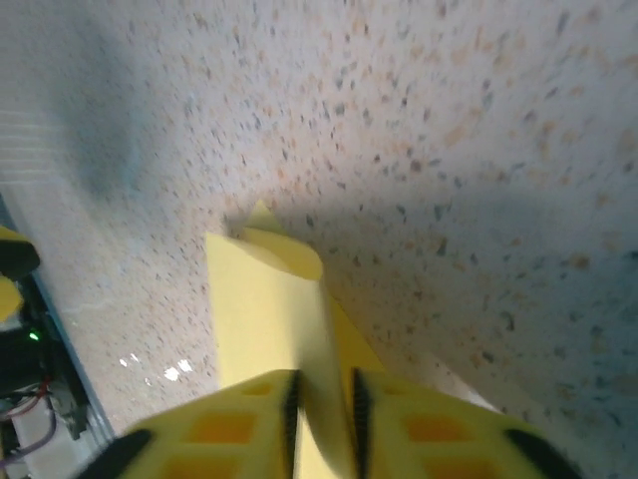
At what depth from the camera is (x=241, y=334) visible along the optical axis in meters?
0.140

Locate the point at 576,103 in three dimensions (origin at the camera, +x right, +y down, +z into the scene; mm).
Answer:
(48, -26, 72)

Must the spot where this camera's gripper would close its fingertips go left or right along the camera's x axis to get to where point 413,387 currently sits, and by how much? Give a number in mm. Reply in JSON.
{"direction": "right", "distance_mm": 17}

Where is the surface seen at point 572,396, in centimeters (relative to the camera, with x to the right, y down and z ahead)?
(5.2, 3.2, 8.0)

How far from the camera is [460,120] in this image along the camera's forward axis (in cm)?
8.7

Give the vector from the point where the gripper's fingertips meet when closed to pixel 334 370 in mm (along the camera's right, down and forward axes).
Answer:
(2, -7, -9)

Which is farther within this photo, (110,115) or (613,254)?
(110,115)

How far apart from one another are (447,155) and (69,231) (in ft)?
1.070

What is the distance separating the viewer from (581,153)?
73 mm

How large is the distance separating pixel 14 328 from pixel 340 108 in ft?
1.484

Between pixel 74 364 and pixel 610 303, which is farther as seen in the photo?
pixel 74 364

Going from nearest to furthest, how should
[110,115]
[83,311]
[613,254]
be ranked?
[613,254] < [110,115] < [83,311]

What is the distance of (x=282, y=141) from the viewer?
0.418 feet

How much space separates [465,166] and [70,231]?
327 mm

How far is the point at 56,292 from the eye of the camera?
381 mm

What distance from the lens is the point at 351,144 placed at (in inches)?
4.29

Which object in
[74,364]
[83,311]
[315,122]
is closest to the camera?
[315,122]

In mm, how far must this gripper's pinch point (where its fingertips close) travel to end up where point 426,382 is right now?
29

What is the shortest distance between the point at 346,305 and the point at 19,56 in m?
0.391

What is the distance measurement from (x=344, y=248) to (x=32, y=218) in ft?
1.380

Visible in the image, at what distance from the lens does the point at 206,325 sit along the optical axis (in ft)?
0.596

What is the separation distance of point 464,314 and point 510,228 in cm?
2.4

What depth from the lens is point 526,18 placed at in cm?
7.5

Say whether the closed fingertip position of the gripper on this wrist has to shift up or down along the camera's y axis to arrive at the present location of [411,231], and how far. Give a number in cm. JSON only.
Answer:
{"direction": "up", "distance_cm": 3.8}

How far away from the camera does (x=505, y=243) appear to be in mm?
85

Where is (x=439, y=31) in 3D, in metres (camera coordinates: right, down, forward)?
(0.027, -0.048, 0.087)
